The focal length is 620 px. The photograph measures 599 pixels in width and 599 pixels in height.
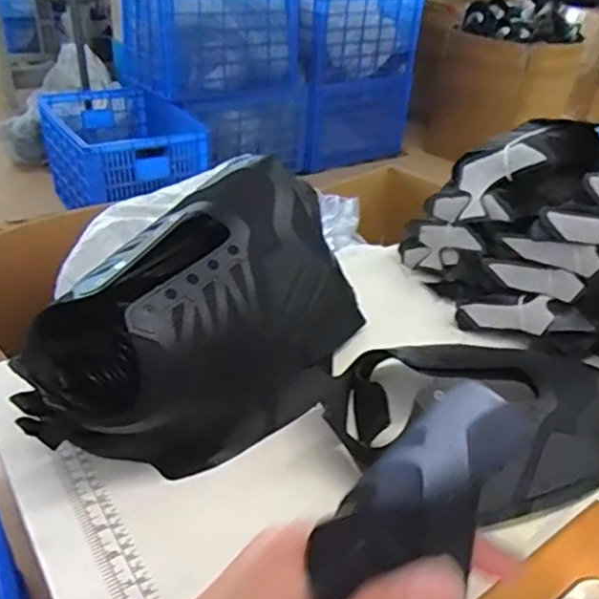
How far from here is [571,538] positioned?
417mm

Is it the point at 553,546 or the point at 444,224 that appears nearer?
the point at 553,546

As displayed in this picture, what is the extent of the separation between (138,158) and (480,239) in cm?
220.1

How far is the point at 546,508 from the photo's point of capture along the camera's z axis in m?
0.460

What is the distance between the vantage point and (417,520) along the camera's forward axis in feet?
0.647

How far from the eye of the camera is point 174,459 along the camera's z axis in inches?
19.31

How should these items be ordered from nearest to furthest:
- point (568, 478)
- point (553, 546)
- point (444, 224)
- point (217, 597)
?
point (217, 597), point (553, 546), point (568, 478), point (444, 224)

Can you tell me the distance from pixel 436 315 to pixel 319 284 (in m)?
0.238

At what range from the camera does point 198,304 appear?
447mm

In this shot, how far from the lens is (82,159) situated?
8.841 feet

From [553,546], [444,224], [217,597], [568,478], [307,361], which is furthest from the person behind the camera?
[444,224]

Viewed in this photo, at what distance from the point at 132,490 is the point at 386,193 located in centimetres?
141.8

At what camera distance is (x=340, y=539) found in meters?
0.192

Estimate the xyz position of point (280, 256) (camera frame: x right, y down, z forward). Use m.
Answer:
(-0.015, -0.033, 0.485)

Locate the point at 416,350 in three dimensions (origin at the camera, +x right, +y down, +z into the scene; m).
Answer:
(0.105, 0.045, 0.547)

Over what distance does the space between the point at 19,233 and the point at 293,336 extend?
878mm

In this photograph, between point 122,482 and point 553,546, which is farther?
point 122,482

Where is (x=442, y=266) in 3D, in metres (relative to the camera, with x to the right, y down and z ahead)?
(0.175, -0.041, 0.748)

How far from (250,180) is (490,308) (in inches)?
11.61

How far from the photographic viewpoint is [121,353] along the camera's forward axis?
1.428 ft

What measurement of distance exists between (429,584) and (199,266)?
32.4cm

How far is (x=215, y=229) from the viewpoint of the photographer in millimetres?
491
